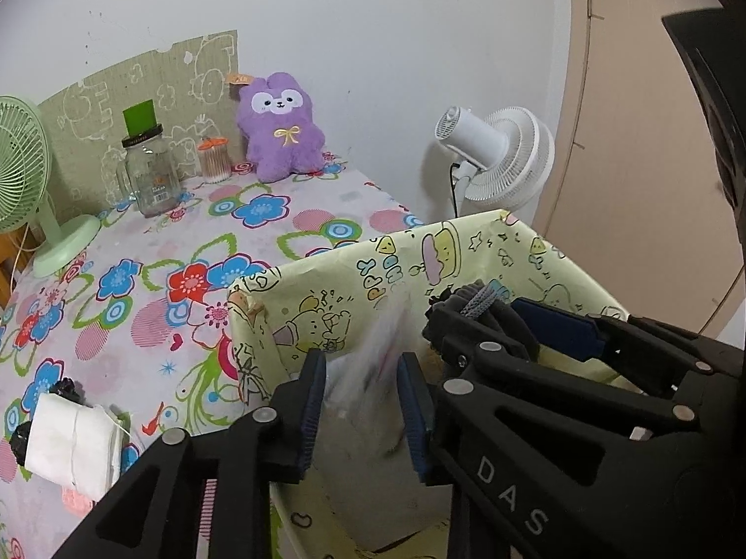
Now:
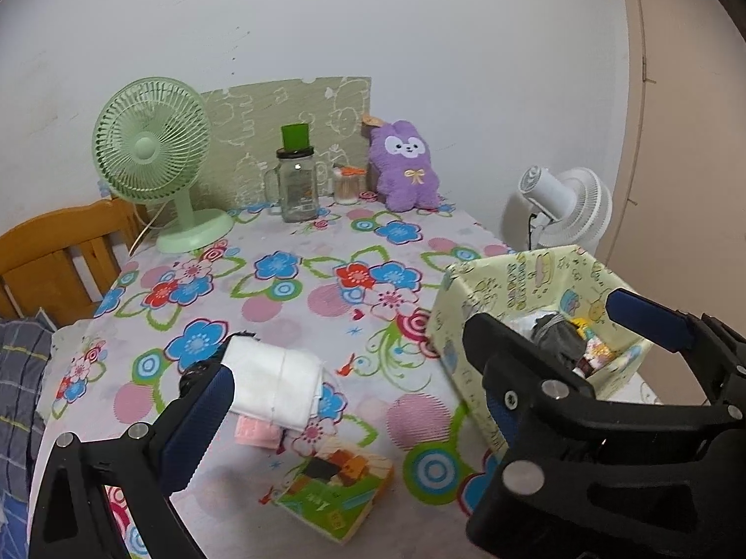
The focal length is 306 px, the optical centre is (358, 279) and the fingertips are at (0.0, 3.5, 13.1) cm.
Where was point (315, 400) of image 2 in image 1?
[111, 472]
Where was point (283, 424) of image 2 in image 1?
[89, 497]
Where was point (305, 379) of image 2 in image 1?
[98, 445]
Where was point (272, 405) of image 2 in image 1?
[72, 477]
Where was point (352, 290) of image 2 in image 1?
[179, 306]
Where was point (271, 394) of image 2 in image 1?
[69, 465]
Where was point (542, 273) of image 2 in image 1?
[438, 263]
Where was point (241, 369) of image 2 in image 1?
[42, 435]
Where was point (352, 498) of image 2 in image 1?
out of view
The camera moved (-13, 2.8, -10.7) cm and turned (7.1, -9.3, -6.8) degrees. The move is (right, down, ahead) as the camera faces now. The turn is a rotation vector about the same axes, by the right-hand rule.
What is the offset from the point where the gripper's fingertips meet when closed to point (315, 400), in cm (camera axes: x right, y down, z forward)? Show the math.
In image 1: (111, 472)
Lens distortion: too large to triangulate
Depth by eye ≈ 24.8 cm
Right of the camera ≈ -3.7 cm
Down from the camera ≈ 10.5 cm
From the fingertips = (right, down, depth) - fingertips = (-3.7, 10.5, 24.8) - (0.0, 3.5, 13.1) = (-3.7, 7.0, 11.7) cm
Between the fingers? no
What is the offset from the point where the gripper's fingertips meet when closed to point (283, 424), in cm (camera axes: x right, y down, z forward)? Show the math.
In image 1: (89, 497)
Lens distortion: too large to triangulate
Depth by eye ≈ 22.7 cm
Right of the camera ≈ -6.2 cm
Down from the camera ≈ 12.0 cm
From the fingertips = (right, down, depth) - fingertips = (-6.2, 12.0, 22.7) - (0.0, 3.5, 13.1) = (-6.2, 8.5, 9.6) cm
Between the fingers? no
